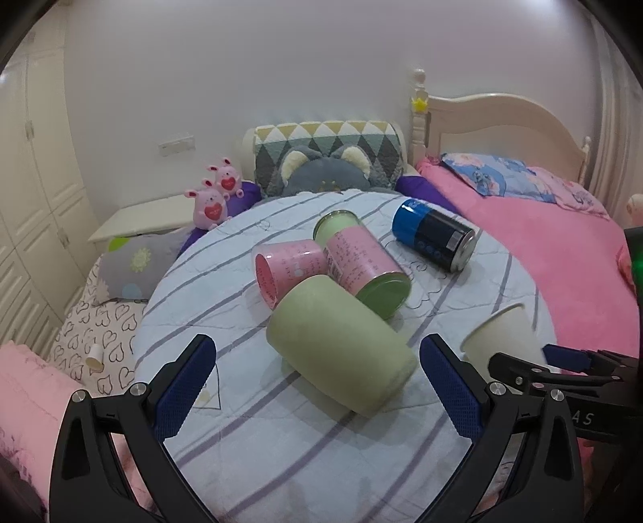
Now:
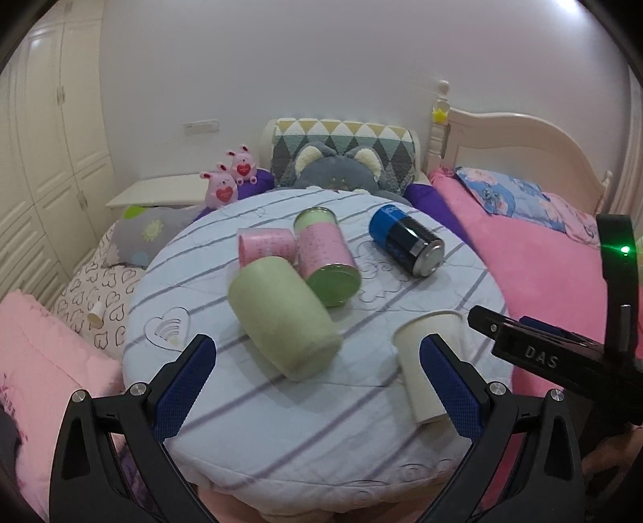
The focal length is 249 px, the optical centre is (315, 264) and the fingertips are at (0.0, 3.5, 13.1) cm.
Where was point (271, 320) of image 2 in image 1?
[340, 355]
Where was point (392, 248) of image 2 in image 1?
[423, 245]
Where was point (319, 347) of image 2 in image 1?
[405, 375]
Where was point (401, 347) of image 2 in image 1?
[472, 352]
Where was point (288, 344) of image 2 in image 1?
[369, 380]
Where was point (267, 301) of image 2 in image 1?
[328, 333]
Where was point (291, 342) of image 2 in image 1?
[372, 377]
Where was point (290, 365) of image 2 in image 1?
[374, 404]
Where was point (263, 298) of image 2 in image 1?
[322, 329]
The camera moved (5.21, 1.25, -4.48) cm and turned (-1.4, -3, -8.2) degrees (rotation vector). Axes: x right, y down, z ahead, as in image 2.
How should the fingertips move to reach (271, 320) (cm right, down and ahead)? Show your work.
Match in image 1: (340, 355)
Lens distortion: small
Without the rotation = (340, 355) rotated by (1.4, 3, 8.2) degrees = (340, 352)
Shift in x = 340 - 271 = 69 px
Pixels from centre = 340 - 315 = 25 px
Depth = (focal length · move right - pixels from centre · move ahead) / shift = (249 · 5.21 - 25 · (-4.48)) / 69 = (1297.29 - (-112)) / 69 = 1409.29 / 69 = 20.4 cm
Right of the camera = (x - centre x) · depth / focal length = (271 - 315) · 20.4 / 249 = -3.6 cm
Down from the camera = (y - centre y) · depth / focal length = (320 - 264) · 20.4 / 249 = 4.6 cm
From the fingertips = (right, down, depth) - fingertips = (-3.6, 4.6, 20.4) - (0.0, 3.5, 13.1) = (-3.6, 1.1, 7.3) cm
Between the fingers? no
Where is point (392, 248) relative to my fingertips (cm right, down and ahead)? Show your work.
Match in image 1: (423, 245)
Lens distortion: too large to triangulate
Depth by eye ≈ 34.2 cm
Right of the camera ≈ 10.9 cm
Down from the camera ≈ -2.2 cm
From the fingertips = (right, down, depth) - fingertips = (10.9, -2.2, 34.2) - (0.0, 3.5, 13.1) = (10.9, -5.7, 21.1) cm
Between the fingers? no
